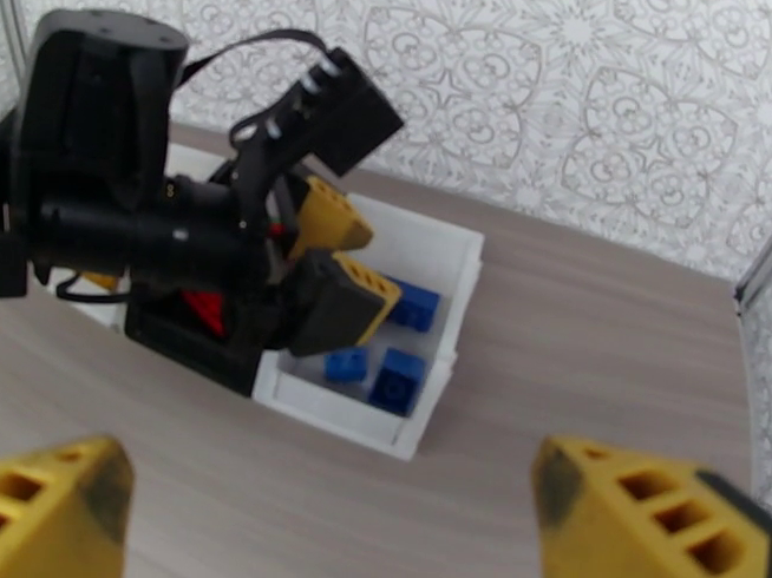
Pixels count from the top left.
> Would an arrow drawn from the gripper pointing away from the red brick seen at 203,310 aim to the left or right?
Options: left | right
right
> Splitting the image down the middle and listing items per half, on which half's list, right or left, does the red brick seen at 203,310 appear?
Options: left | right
left
